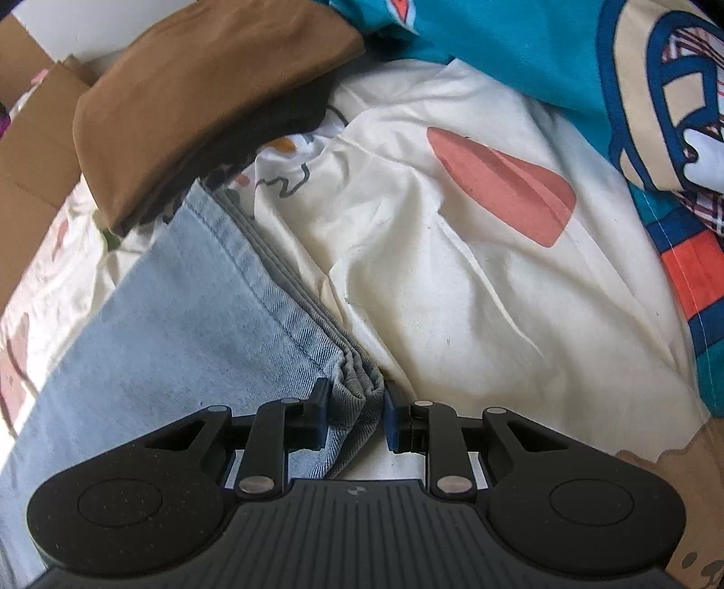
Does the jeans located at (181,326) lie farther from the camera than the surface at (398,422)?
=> Yes.
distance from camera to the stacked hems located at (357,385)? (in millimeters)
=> ~135 millimeters.
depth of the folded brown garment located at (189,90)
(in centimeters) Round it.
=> ~21 centimeters.
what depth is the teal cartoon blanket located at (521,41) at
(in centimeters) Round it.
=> ~11 centimeters.
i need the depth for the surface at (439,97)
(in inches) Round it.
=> ~8 inches.
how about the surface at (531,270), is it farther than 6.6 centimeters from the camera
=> Yes.
